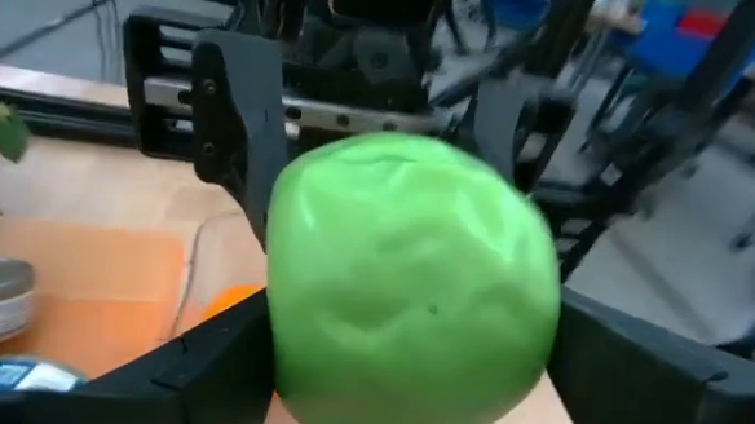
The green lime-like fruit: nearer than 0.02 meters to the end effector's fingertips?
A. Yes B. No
B
